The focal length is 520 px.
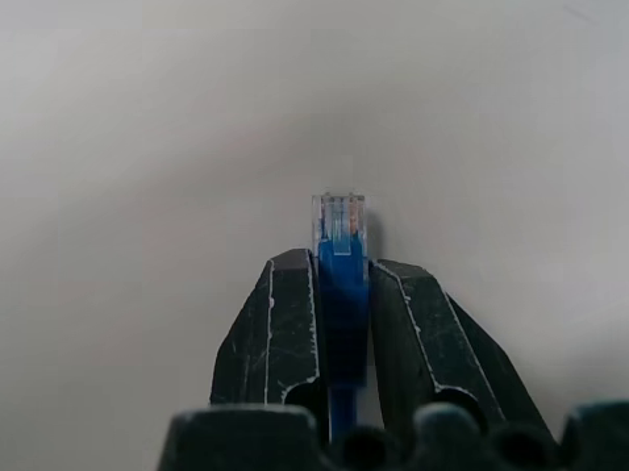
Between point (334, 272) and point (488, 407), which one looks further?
point (334, 272)

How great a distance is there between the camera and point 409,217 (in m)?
0.111

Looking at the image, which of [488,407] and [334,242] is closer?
[488,407]

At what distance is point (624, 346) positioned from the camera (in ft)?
0.334

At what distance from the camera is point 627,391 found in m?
0.098

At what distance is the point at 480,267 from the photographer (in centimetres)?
10.6

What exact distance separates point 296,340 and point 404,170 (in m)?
0.062

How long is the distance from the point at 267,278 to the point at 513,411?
4.8 cm

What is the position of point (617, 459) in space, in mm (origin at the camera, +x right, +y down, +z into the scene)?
(30, 23, 51)

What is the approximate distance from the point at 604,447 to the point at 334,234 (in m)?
0.065

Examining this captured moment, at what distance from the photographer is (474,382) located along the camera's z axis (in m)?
0.064

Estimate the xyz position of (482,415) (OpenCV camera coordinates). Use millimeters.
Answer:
(20, 21, 60)

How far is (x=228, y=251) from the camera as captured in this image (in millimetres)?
107

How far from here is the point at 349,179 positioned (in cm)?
11.6

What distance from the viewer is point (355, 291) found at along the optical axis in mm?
103

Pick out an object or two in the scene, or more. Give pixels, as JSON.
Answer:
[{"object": "blue cable", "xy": [344, 275]}]
